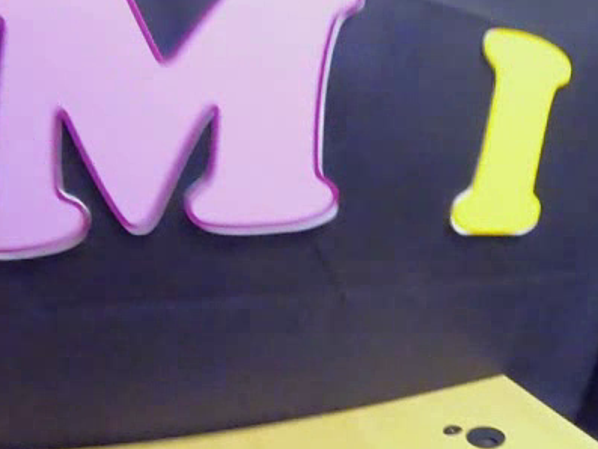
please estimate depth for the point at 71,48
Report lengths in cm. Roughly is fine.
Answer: 35 cm.
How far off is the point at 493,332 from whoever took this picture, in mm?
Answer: About 573 mm.
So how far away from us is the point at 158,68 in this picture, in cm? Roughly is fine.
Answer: It's 38 cm away.
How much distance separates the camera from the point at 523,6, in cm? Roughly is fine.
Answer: Looks like 46 cm.
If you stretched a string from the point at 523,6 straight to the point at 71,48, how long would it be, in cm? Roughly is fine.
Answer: Just about 47 cm.
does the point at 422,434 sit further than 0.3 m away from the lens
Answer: yes
